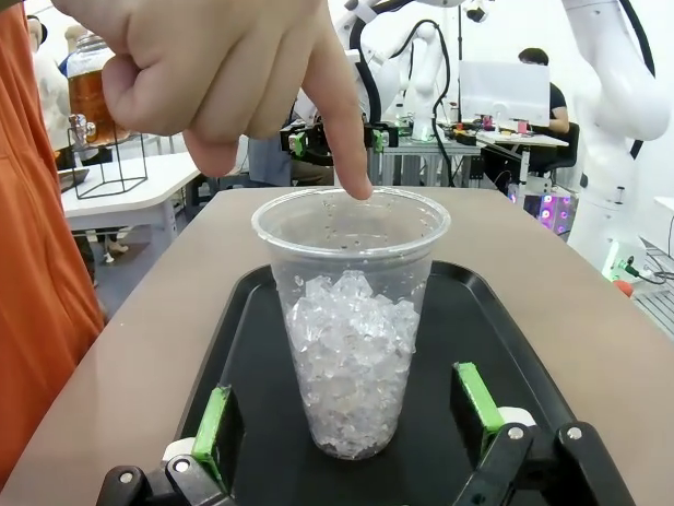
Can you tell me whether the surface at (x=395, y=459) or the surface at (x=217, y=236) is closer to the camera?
The surface at (x=395, y=459).
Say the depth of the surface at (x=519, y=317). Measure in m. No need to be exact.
~0.36 metres.
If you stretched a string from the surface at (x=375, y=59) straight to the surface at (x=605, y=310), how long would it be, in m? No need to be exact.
~0.51 metres.
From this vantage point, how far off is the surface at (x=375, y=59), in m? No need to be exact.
~0.61 metres.
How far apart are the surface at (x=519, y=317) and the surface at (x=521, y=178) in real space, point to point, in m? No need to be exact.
~2.23 metres.
